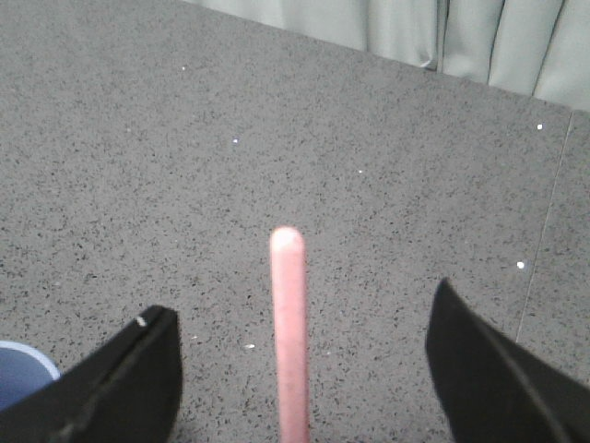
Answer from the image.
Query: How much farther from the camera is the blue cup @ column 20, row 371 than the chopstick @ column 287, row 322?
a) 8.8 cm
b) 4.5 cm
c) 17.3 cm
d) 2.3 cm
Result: a)
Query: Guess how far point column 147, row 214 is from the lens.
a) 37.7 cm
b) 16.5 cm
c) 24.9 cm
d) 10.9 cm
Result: a)
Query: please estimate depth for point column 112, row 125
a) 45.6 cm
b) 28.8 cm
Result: a)
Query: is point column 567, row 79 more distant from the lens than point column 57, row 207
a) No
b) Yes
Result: b)
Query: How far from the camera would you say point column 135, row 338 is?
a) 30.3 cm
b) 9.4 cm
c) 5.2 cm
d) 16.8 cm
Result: b)
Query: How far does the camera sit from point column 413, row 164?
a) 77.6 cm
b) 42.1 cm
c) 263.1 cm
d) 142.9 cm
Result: b)
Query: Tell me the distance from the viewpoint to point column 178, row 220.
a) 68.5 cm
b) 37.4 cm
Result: b)
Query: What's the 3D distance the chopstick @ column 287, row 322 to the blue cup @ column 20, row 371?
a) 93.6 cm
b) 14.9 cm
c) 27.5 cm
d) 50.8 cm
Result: b)
